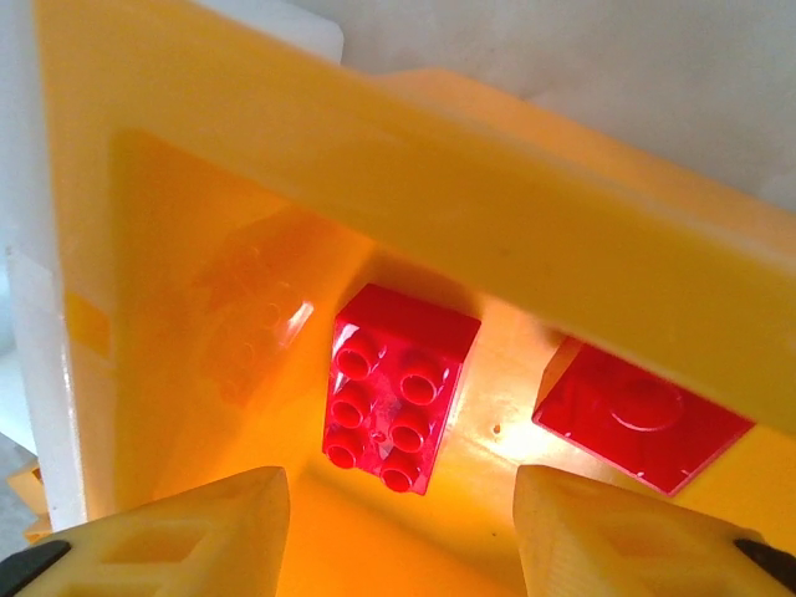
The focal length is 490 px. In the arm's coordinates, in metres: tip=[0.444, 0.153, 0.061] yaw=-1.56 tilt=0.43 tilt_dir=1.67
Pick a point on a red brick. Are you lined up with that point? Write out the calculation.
Red brick: at (398, 388)
Where the gripper would land: (450, 401)
Offset right in the image ~ -0.012 m
Offset up in the image ~ 0.003 m
Image right, in the arm's axes = (cos(yaw), sin(yaw)) = (cos(-1.56), sin(-1.56)) = (0.011, -1.000)
Image up, in the arm's axes = (-sin(yaw), cos(yaw)) = (1.000, 0.011)
Move = offset right * image right + offset up * image up = -0.012 * (0.011, -1.000) + 0.003 * (1.000, 0.011) = (0.003, 0.012) m
New position = tip + move = (0.444, 0.153) + (0.003, 0.012) = (0.447, 0.165) m
Length of the move = sqrt(0.003**2 + 0.012**2) = 0.012 m
Lined up (within 0.02 m)? 0.012 < 0.02, so yes
